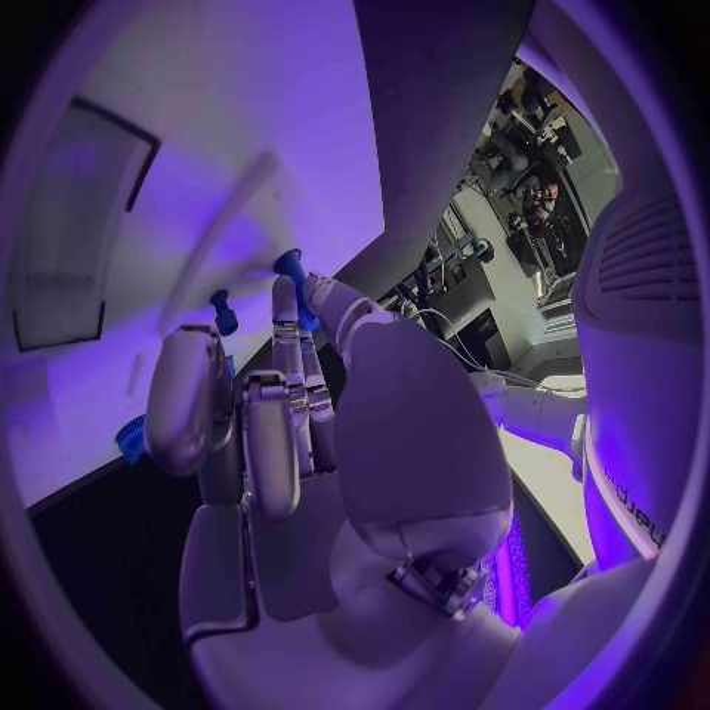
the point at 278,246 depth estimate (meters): 0.11
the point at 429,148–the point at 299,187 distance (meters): 0.12
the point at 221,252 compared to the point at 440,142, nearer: point at 221,252
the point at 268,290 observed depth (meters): 0.15
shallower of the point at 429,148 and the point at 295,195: point at 295,195
